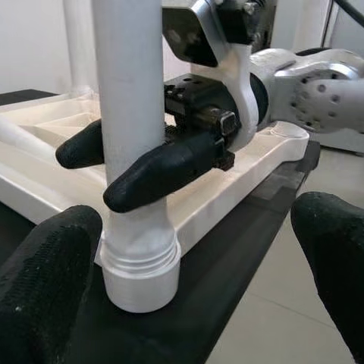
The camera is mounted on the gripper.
**Question:** So which is further, pixel (208,300) or pixel (337,251)? Answer in a sentence.
**Answer:** Pixel (208,300) is further away.

**Question:** What's the range from the camera to pixel (196,87)? I need it in millimetres. Roughly is fine. Tell me briefly.
**Answer:** Roughly 191mm.

**Question:** Which one is more in the foreground, pixel (343,287) or pixel (255,245)? Answer in a sentence.
**Answer:** Pixel (343,287) is in front.

**Question:** Not the pixel distance, the real one: how far is pixel (208,300) from pixel (343,287)? I need it in millimetres. Roughly is fine. Tell me briefly.
**Answer:** roughly 172mm

**Question:** Guess how far pixel (142,64) is from the lens. I need it in millimetres. Roughly is fine. Answer in a sentence.
**Answer:** It's 153mm away.

